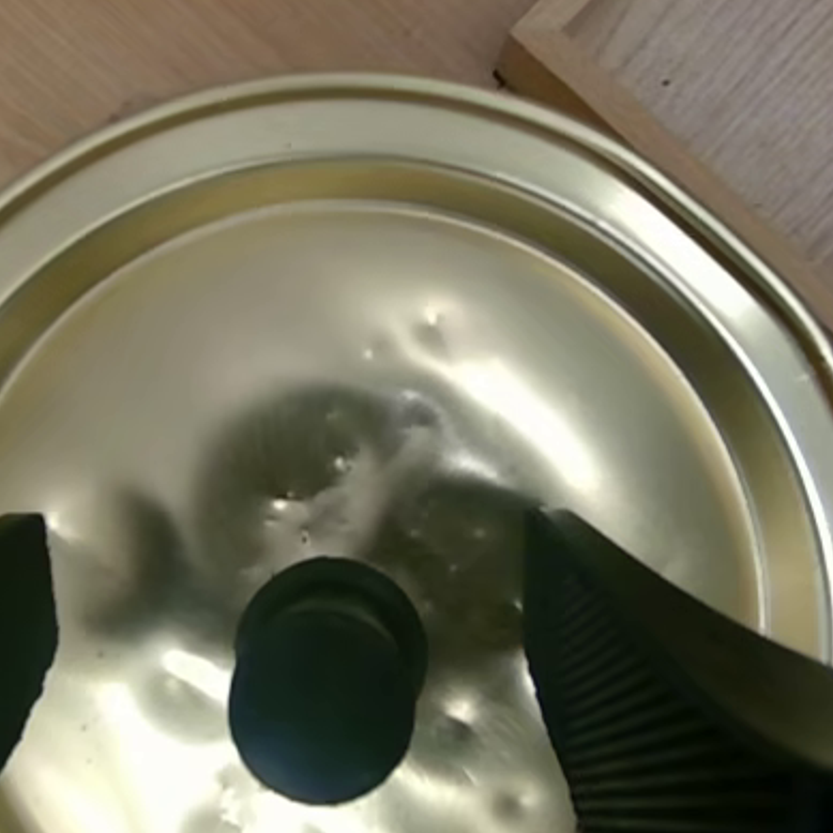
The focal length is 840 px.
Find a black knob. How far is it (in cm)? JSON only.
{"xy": [328, 677], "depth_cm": 9.9}
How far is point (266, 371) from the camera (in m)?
0.129
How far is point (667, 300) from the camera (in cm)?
12.7
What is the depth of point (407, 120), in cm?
12.6
